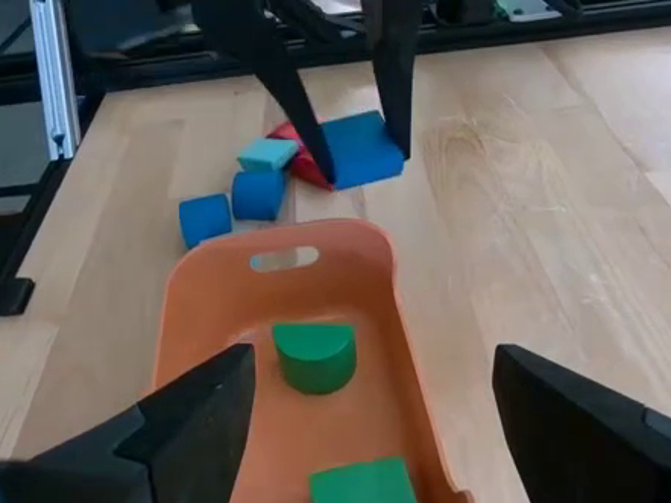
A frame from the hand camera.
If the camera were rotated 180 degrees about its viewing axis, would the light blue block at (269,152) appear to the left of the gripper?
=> No
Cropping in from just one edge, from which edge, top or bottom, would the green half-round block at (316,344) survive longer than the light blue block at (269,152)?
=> Top
